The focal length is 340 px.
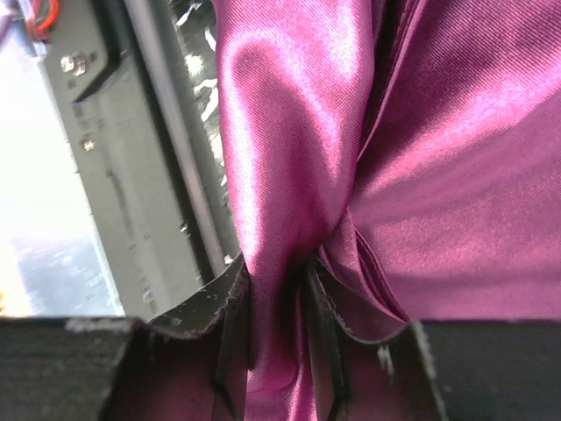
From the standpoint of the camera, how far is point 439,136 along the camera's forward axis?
0.11 metres

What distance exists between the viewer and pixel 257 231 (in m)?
0.11

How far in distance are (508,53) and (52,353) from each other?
11.7cm

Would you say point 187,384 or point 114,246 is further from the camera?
point 114,246

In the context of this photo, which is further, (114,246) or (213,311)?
(114,246)

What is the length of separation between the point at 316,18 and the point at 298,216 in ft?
0.19

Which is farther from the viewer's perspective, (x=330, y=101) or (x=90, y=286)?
(x=90, y=286)

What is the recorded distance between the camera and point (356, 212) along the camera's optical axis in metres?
0.13

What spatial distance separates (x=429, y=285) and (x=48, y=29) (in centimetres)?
29.4

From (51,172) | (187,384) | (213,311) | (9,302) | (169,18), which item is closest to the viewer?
(187,384)

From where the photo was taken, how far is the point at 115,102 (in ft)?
0.72

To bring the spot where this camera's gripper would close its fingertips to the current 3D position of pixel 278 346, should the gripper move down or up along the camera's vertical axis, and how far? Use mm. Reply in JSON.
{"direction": "down", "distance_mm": 27}

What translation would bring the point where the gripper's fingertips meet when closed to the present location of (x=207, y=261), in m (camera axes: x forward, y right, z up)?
(0.065, -0.046, -0.010)

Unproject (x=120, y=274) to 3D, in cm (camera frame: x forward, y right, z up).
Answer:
(27.0, -12.9, -4.7)

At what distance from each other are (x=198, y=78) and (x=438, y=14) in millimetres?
115

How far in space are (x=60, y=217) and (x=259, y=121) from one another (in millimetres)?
306

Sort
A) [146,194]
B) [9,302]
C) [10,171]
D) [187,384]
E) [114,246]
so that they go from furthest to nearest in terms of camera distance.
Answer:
[9,302] → [10,171] → [114,246] → [146,194] → [187,384]

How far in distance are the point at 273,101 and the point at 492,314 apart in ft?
0.33

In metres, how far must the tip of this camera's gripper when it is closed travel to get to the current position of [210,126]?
0.08

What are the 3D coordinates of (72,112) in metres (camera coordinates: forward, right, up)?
(0.256, -0.159, 0.076)

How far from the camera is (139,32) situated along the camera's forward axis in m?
0.20

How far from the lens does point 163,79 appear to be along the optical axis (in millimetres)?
192

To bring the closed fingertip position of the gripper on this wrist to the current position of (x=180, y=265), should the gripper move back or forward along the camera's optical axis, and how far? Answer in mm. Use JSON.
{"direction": "forward", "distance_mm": 70}

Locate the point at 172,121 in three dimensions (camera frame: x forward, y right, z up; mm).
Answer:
(197, -64, 53)

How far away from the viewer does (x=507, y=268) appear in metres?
0.11

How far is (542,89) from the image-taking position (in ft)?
0.30

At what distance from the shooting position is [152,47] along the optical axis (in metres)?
0.19
